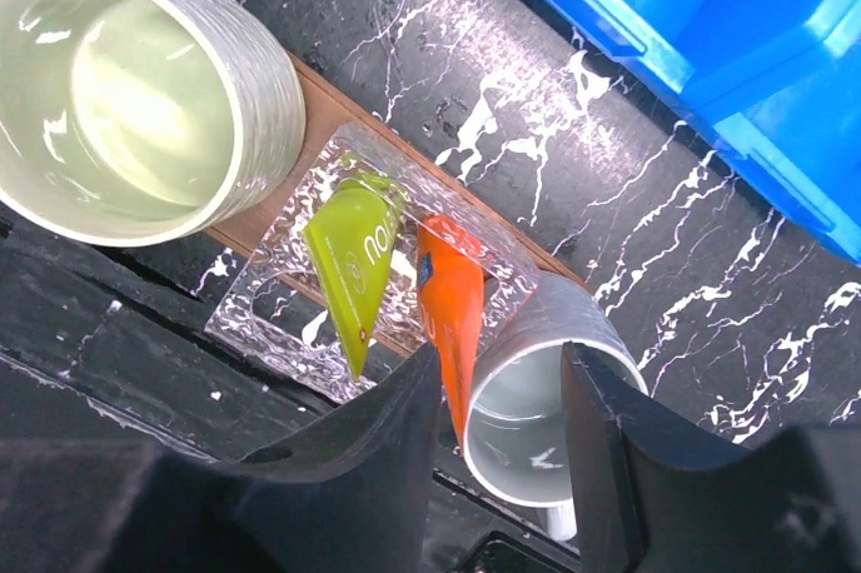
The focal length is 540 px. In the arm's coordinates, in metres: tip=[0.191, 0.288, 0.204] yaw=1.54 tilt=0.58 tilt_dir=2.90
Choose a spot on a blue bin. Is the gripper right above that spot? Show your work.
Blue bin: at (856, 85)
Spot straight below the gripper: (468, 296)
Error right in the image ≈ 0.257 m
Error up in the image ≈ 0.077 m
Image right, in the arm's axes = (cos(yaw), sin(yaw)) = (cos(1.54), sin(1.54)) = (0.031, 1.000)
Image up, in the arm's axes = (-sin(yaw), cos(yaw)) = (-1.000, 0.031)
Move = error right · image right + error up · image up = 0.257 · (0.031, 1.000) + 0.077 · (-1.000, 0.031) = (-0.069, 0.259) m
Target = tip + move = (0.191, 0.288) + (-0.069, 0.259) = (0.122, 0.547) m
Distance to move = √((-0.069)² + 0.259²) = 0.268 m
Lined up (within 0.02 m)? 0.268 ≥ 0.02, so no
